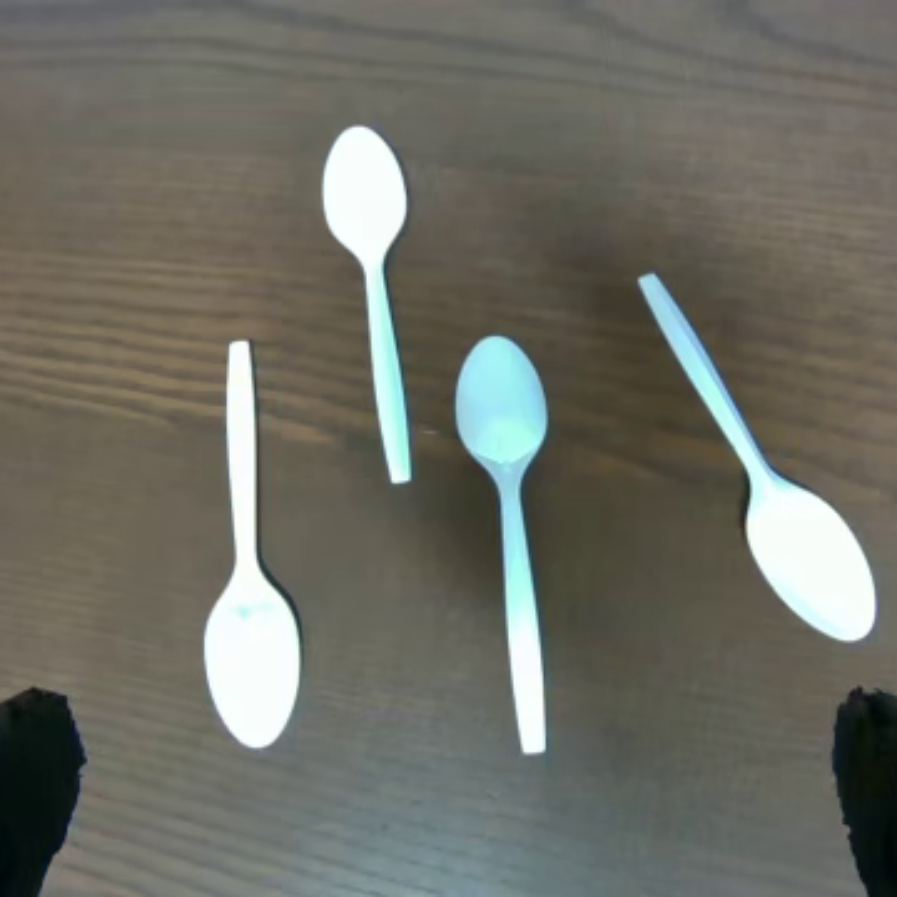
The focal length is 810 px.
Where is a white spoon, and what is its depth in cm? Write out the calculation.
Position in the image: (250, 634)
Edge pixels: (252, 370), (252, 746)
Size in pixels = 746 - 370 = 376 px
Actual size ~ 15.6 cm
Distance = focal length * actual size / size in pixels = 810 * 15.6 / 376 = 33.6 cm
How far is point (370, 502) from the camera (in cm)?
33.2
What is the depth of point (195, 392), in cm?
35.6
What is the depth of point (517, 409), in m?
0.336
